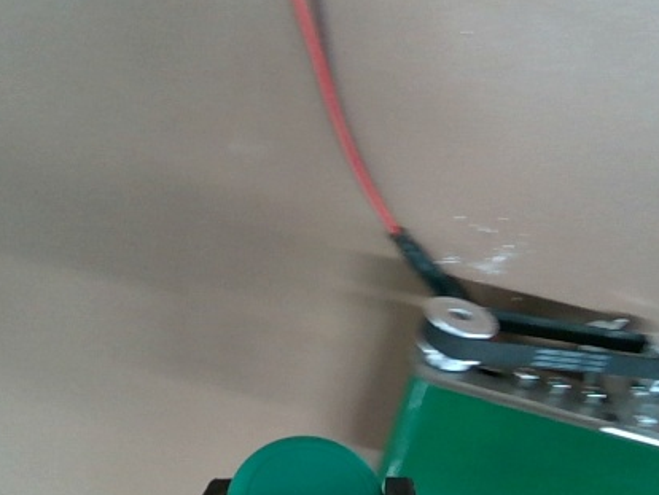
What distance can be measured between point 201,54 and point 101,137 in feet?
0.210

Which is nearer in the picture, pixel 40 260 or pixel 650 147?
pixel 650 147

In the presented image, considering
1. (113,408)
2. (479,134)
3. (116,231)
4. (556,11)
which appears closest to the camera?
(556,11)

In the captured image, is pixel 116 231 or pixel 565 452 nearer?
pixel 565 452

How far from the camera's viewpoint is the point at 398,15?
0.257m

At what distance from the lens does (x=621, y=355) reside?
251 mm

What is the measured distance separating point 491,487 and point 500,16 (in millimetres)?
199

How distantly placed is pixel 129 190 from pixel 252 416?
0.141m

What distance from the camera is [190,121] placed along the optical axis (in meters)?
0.285

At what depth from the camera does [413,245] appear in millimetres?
292

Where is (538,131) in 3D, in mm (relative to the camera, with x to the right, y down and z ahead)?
(91, -50, 267)

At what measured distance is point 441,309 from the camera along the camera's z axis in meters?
0.244

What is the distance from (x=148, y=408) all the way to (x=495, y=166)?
0.233m

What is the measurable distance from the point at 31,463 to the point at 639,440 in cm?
34.7

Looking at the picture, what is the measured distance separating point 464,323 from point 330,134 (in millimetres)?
104

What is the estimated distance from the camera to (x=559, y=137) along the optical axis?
267 mm

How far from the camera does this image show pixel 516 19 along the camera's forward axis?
25.2 cm

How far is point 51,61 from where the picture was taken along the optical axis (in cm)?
28.3

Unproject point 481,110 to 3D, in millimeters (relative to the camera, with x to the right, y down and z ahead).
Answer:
(66, -59, 267)

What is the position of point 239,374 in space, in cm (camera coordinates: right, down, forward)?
(-4.9, 7.0, 33.6)

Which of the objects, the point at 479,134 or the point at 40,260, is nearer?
the point at 479,134

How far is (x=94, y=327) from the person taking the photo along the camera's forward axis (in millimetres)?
336

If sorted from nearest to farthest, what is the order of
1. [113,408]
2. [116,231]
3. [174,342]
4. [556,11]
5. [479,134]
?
[556,11] < [479,134] < [116,231] < [174,342] < [113,408]
